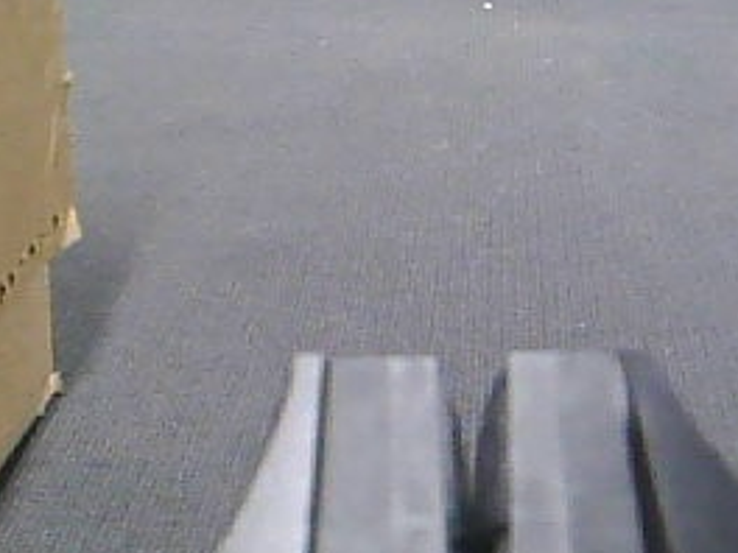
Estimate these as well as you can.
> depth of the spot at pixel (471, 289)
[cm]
~49.6 cm
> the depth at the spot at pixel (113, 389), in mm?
~438 mm
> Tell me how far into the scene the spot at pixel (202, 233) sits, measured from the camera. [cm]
~54.4 cm
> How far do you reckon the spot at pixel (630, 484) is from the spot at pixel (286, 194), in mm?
~481 mm
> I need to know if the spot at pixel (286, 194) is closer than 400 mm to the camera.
No
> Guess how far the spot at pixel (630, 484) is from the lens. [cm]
~9.9 cm
